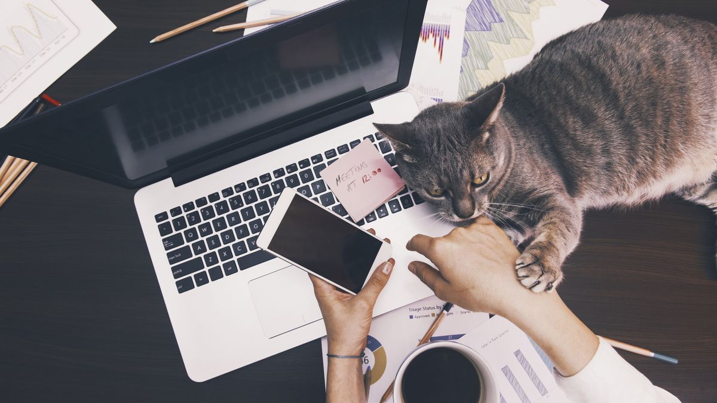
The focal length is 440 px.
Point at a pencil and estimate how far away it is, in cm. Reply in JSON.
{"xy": [254, 23], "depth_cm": 54.7}
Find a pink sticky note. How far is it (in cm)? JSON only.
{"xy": [362, 180], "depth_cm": 49.7}
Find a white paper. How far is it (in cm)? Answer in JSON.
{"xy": [407, 338], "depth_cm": 49.8}
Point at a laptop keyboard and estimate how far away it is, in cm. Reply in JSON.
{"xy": [244, 214], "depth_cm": 50.2}
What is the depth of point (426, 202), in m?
0.511
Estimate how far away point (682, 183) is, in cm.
53.9
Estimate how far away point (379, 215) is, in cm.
49.8
